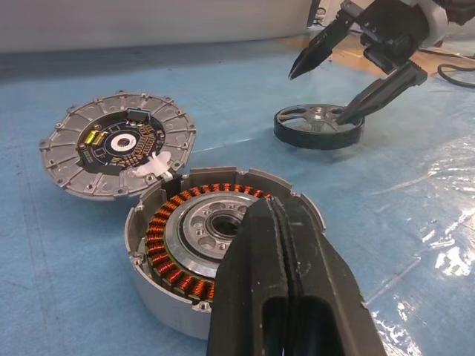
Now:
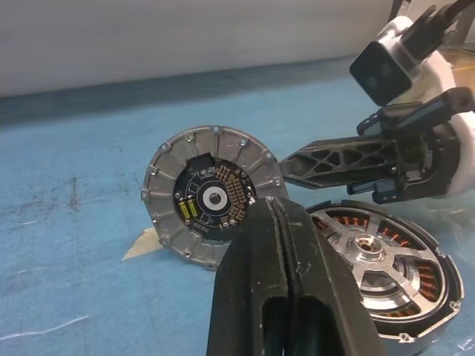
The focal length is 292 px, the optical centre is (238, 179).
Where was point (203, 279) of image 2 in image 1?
[33, 280]
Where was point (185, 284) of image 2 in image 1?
[6, 288]
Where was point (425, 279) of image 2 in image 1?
hidden
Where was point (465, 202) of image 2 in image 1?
[359, 177]
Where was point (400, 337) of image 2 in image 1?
hidden
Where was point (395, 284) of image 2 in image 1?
hidden
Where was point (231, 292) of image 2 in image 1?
on the gripper
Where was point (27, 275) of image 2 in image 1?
out of view
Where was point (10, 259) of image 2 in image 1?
out of view
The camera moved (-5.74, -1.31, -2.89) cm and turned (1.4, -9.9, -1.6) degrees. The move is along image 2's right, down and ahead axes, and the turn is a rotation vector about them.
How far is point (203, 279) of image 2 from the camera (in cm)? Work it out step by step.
Match in image 1: (33, 280)
Lens distortion: small
Without the rotation = (33, 280) rotated by (-1.4, 9.9, 1.6) degrees = (97, 273)
Shift in x = 97 − 203 = -106 px
Pixels from centre = 97 − 238 = -141 px
Depth = (focal length × move right − pixels from centre × move ahead) ÷ shift = (292 × (-5.74) − (-141) × (-2.89)) ÷ (-106) = (-1676.08 − 407.49) ÷ (-106) = -2083.57 ÷ (-106) = 19.7 cm
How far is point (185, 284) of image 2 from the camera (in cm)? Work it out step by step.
Match in image 1: (6, 288)
Lens distortion: too large to triangulate
Depth by eye ≈ 18.8 cm
